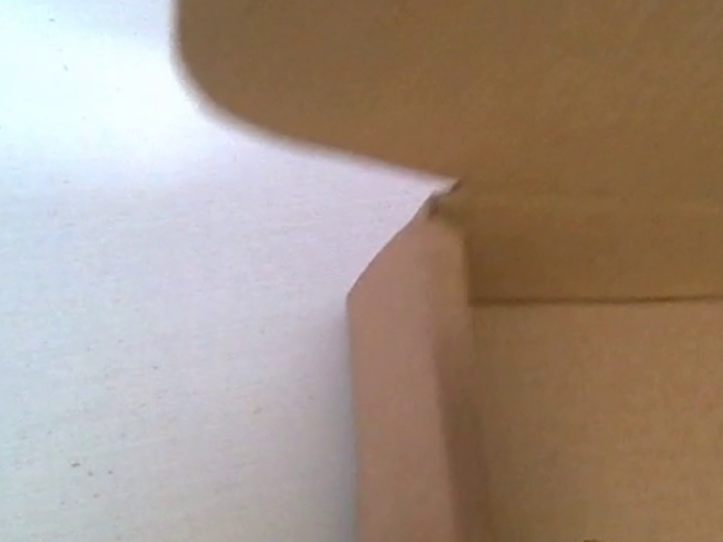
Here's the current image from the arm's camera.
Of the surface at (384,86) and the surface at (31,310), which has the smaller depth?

surface at (384,86)

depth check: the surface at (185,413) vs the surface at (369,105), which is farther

surface at (185,413)

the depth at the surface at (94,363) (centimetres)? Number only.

11.4

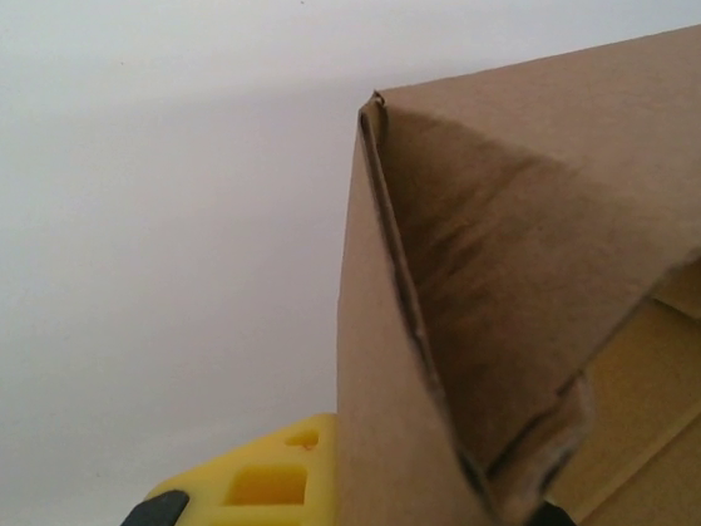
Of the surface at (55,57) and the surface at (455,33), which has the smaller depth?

surface at (55,57)

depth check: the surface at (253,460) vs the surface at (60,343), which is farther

surface at (60,343)

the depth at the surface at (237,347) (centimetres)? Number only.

20.2

